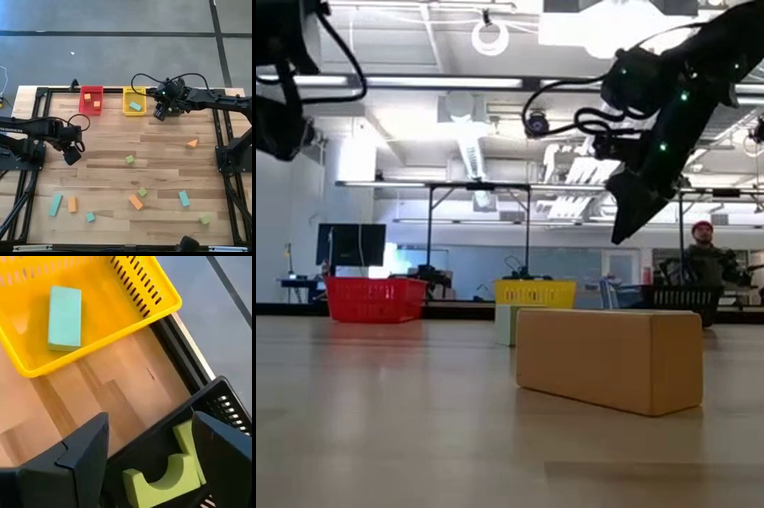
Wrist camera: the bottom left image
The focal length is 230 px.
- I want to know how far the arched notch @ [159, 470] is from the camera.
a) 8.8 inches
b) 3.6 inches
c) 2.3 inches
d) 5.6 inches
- a
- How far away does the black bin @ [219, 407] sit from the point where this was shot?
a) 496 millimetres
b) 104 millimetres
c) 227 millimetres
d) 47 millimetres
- c
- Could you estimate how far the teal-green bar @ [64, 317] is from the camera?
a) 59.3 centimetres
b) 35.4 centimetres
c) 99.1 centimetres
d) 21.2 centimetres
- d
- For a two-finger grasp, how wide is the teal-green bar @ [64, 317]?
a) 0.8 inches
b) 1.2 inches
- b
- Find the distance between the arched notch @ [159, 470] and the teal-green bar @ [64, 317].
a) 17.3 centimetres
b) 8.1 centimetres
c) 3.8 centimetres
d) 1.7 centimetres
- a
